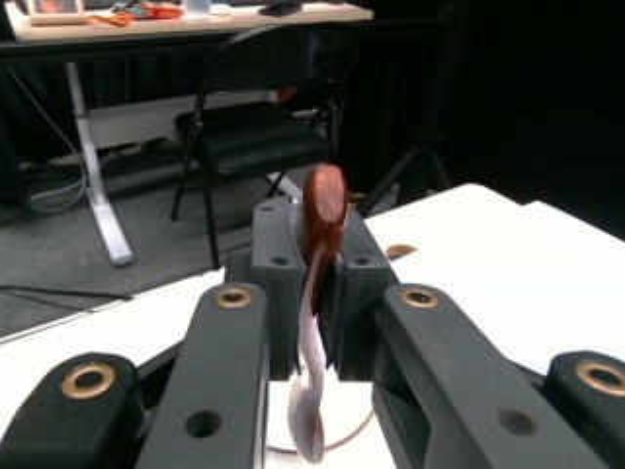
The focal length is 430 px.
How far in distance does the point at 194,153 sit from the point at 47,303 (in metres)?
0.640

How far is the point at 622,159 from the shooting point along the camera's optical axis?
40.60 inches

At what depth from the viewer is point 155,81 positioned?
5.682 ft

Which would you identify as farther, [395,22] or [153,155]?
[153,155]

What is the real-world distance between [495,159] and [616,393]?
138.8 cm

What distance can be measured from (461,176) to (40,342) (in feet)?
4.421

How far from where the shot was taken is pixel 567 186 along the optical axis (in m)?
1.155

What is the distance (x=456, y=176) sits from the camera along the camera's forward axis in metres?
1.479

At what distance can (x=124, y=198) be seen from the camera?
1676mm

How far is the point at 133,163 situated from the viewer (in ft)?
6.253

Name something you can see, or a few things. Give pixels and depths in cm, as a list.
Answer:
- spoon [325, 208]: 8.6 cm

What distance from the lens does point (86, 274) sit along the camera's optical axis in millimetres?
1320

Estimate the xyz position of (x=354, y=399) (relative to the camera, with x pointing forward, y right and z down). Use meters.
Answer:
(0.331, 0.031, 0.128)

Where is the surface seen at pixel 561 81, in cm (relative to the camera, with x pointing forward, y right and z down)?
(109.9, 61.0, -37.8)

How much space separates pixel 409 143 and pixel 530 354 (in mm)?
1259

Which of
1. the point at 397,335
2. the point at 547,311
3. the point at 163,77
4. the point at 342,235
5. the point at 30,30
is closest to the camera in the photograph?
the point at 397,335

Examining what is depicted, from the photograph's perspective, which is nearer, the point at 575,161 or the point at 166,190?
the point at 575,161

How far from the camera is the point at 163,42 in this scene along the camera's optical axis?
2.860 ft
